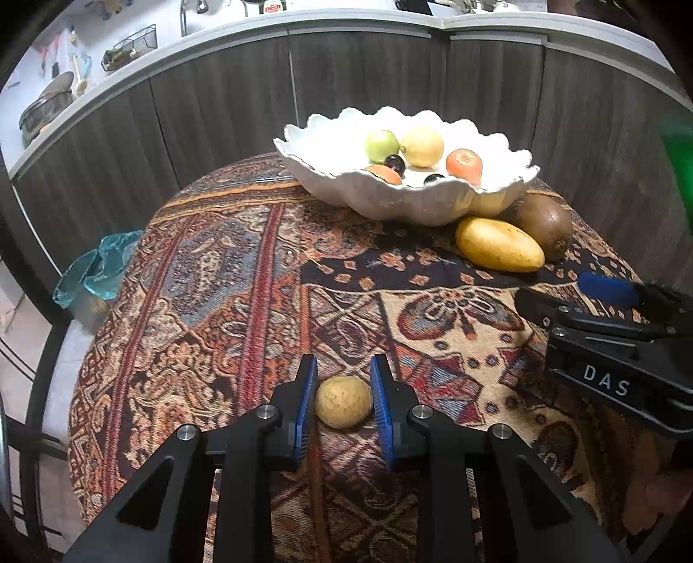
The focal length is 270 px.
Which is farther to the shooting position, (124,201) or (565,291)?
(124,201)

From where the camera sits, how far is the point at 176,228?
253 millimetres

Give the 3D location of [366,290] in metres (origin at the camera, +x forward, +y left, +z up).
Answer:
(0.183, -0.015, 0.002)

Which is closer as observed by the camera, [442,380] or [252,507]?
[252,507]

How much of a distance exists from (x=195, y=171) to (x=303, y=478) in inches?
33.16

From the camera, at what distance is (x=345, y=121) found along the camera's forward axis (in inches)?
13.03

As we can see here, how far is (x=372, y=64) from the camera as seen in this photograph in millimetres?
529

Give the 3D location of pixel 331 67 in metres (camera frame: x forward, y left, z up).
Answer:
(0.523, 0.035, 0.604)

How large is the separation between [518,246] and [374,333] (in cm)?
12.8

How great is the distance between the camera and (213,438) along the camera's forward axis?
0.065m

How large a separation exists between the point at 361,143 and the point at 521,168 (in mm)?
224

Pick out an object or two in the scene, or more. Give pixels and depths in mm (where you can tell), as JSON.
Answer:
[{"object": "white counter", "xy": [369, 16]}, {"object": "small round tan fruit", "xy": [343, 402], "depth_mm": 109}, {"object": "patterned tablecloth", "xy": [216, 282], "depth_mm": 191}]

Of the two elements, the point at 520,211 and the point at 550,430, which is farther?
the point at 520,211

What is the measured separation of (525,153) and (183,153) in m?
0.824

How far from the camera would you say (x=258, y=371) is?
14.1cm

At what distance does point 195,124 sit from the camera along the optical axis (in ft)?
1.821

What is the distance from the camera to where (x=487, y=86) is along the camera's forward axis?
16.53 inches

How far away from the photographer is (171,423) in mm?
117
